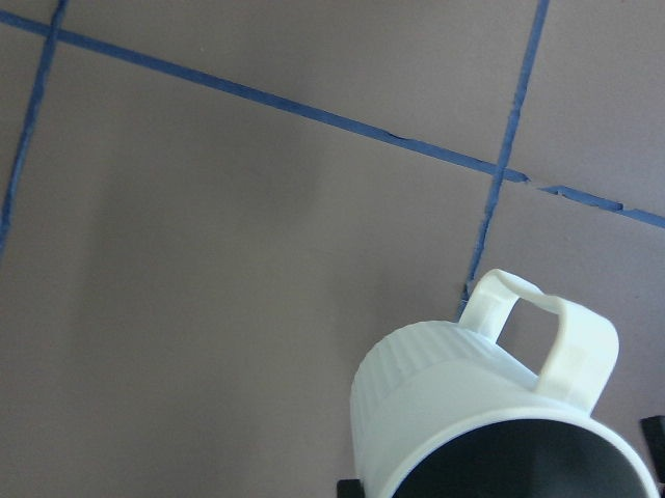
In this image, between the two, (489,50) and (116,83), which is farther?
(489,50)

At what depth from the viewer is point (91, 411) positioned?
0.413 metres

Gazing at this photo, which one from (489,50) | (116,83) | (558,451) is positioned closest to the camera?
(558,451)

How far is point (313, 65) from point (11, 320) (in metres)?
0.335

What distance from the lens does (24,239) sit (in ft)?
1.319

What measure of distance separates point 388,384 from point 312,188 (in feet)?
0.878

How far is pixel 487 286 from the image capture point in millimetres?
243

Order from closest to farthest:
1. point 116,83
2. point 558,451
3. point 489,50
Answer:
point 558,451 < point 116,83 < point 489,50

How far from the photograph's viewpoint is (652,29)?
17.77 inches

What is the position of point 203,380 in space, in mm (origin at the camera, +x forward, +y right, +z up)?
(422, -113, -112)

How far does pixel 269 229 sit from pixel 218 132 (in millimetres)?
94

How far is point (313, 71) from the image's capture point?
0.421 metres

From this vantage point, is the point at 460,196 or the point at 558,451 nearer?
the point at 558,451

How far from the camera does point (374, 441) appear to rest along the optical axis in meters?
0.162

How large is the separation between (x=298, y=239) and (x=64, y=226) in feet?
0.643

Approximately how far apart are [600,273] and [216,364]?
36.4cm

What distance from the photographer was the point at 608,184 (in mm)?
454

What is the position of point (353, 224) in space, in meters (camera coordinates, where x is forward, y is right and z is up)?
(0.430, 0.018, 0.024)

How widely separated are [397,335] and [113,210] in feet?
0.977

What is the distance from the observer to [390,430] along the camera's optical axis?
160mm

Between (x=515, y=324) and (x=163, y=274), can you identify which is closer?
(x=163, y=274)

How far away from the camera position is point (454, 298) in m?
0.443

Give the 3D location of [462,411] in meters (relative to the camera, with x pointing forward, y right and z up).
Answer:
(0.147, 0.040, -0.049)
